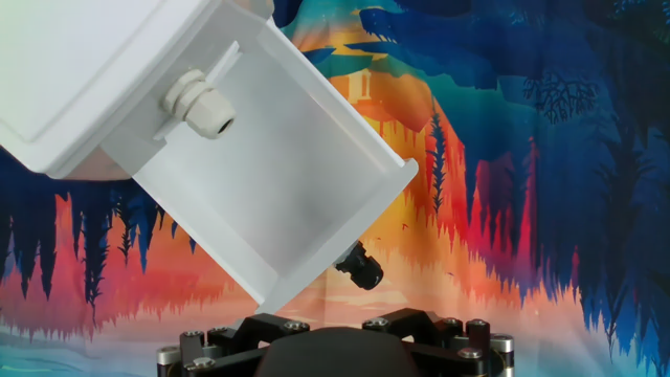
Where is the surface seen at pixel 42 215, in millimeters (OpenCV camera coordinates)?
(-277, 18, 442)

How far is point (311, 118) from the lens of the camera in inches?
17.20

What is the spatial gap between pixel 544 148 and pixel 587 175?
0.048m

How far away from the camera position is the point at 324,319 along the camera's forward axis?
0.449m

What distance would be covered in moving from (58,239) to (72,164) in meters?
0.230

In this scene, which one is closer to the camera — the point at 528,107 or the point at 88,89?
the point at 88,89

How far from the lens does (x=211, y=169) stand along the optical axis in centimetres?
43.5

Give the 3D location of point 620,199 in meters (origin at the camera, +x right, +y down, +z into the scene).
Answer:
(0.265, 0.004, 0.449)

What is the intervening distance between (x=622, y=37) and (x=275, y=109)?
333 millimetres

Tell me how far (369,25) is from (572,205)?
0.837 feet

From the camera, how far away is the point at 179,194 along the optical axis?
1.298 ft

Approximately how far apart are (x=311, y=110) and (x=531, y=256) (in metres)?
0.247

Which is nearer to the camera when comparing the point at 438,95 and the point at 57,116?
the point at 57,116

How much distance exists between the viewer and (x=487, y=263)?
44.7 cm

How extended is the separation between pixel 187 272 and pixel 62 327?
0.421 feet

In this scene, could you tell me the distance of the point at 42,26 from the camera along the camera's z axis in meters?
0.243

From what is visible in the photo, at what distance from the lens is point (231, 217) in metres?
0.437

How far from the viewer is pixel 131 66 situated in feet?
0.795

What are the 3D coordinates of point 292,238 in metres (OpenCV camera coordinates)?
(-0.044, 0.040, 0.442)

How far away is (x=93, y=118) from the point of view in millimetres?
243

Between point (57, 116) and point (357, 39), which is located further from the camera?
point (357, 39)
